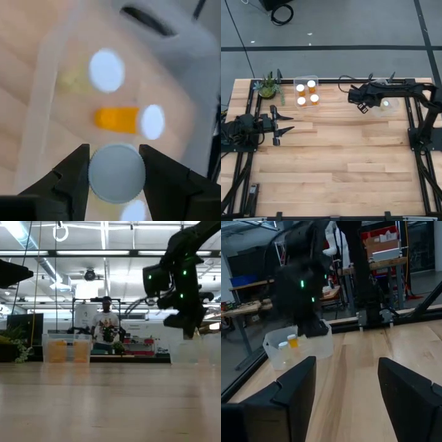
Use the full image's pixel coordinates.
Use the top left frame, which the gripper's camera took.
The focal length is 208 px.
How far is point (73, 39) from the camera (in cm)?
19.2
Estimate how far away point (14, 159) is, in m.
0.166
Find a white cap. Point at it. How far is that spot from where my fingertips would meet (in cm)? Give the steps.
Where the fingertips would meet: at (117, 152), depth ≈ 10.9 cm
White cap: at (116, 172), depth ≈ 9.3 cm
Ahead = object depth - fingertip depth = 9.3 - 10.9 = -1.6 cm
Right of the fingertips ≈ -0.2 cm
Down from the fingertips ≈ 0.7 cm
Distance = √(ahead² + right² + down²) = √((-1.6)² + (-0.2)² + 0.7²) = 1.8 cm
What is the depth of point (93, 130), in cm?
20.7
